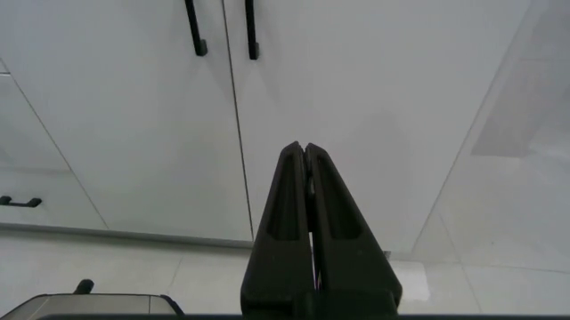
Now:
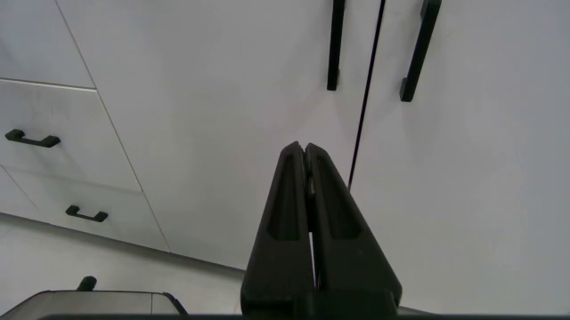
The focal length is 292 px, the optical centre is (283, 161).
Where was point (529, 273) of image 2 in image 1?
[388, 197]
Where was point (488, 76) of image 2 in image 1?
[303, 35]
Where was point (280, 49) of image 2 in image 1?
[154, 25]
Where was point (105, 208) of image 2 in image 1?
[37, 193]
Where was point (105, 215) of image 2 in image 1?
[39, 201]
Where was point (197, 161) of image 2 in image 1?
[111, 132]
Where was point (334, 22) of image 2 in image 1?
out of view
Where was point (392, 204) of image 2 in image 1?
[273, 150]
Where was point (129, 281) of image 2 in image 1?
[71, 265]
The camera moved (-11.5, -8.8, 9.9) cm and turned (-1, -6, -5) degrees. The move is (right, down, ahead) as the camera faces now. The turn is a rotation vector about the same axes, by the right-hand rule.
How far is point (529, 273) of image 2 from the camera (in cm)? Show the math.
In image 1: (388, 197)
Lens distortion: small
Corrected for the turn = (388, 197) rotated by (1, 6, 5) degrees = (420, 204)
Disparity in x = 420 - 529 = -109 px
Pixels from centre = 420 - 283 = 137 px
Depth = (focal length · move right - pixels from centre · move ahead) / disparity = (292 · (-11.5) - 137 · 9.9) / (-109) = (-3358 - 1356.3) / (-109) = -4714.3 / (-109) = 43.3 cm
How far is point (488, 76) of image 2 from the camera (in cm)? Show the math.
In image 1: (303, 35)
Lens distortion: small
Corrected for the turn = (303, 35) rotated by (1, 6, 5) degrees = (346, 31)
Disparity in x = 346 - 488 = -142 px
Pixels from centre = 346 - 283 = 63 px
Depth = (focal length · move right - pixels from centre · move ahead) / disparity = (292 · (-11.5) - 63 · 9.9) / (-142) = (-3358 - 623.7) / (-142) = -3981.7 / (-142) = 28.0 cm
